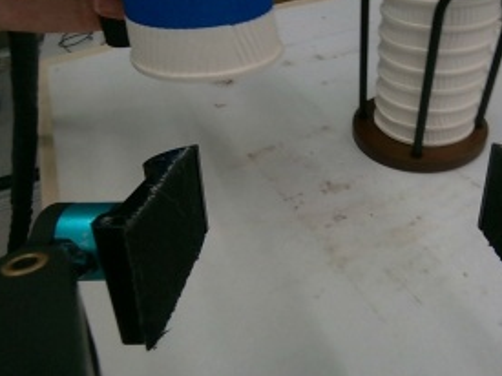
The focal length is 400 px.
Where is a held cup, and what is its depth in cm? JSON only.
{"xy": [201, 17], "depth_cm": 16.6}
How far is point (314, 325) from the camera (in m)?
0.202
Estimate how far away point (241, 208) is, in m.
0.270
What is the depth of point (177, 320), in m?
0.209
